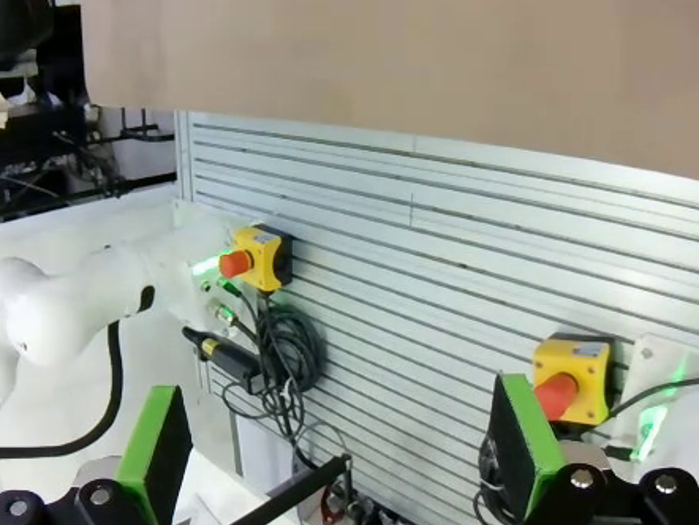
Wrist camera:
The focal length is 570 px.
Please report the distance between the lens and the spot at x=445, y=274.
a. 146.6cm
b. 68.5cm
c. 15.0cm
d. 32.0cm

b. 68.5cm

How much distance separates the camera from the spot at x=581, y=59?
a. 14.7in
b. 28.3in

a. 14.7in

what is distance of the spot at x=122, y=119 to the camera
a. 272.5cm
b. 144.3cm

a. 272.5cm

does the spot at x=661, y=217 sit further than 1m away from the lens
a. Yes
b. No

b. No

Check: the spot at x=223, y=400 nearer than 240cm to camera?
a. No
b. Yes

b. Yes

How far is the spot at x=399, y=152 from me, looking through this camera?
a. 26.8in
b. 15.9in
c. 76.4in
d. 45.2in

a. 26.8in

